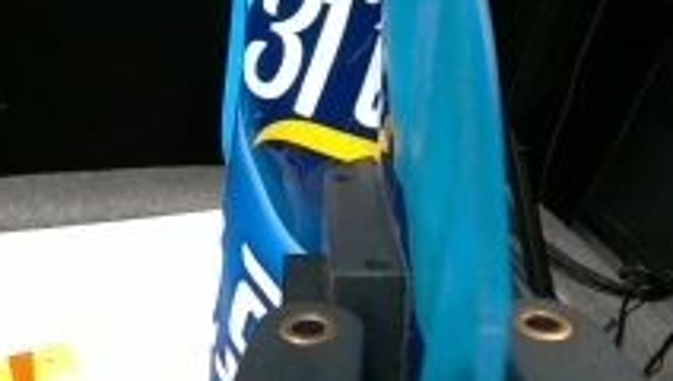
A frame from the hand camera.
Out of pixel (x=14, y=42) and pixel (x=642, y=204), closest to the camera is pixel (x=14, y=42).
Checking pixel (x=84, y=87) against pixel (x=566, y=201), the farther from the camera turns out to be pixel (x=566, y=201).
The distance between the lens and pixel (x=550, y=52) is 1.42 m.
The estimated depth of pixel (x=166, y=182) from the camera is 1.44 m.
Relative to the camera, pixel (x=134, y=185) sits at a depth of 1.41 m.
